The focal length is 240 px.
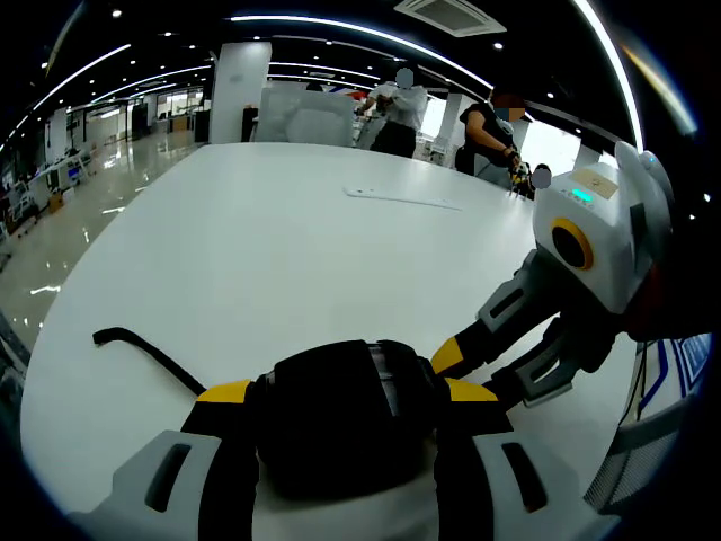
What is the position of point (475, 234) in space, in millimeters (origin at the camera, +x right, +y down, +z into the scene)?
(253, -86, 449)

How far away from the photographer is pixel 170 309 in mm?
170

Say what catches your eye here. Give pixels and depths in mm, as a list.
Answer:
- case (343,416): 73 mm

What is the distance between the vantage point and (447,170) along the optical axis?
43.81 inches

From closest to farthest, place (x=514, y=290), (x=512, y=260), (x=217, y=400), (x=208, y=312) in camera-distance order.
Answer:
(x=217, y=400), (x=514, y=290), (x=208, y=312), (x=512, y=260)

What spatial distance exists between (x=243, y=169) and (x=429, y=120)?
21.748 ft

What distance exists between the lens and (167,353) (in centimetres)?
13.9

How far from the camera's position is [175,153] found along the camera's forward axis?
3.031 m

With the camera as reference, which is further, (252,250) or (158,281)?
(252,250)

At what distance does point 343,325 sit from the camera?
20.6 centimetres

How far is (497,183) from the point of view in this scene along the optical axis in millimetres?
1306

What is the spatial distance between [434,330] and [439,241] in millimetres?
201

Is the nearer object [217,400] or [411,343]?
[217,400]

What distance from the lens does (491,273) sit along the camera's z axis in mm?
335

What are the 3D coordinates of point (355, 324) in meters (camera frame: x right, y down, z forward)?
(0.000, 0.042, 0.209)

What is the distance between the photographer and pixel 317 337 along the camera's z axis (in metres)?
0.189

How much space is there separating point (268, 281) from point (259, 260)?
0.036m

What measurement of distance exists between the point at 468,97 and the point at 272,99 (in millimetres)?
6202
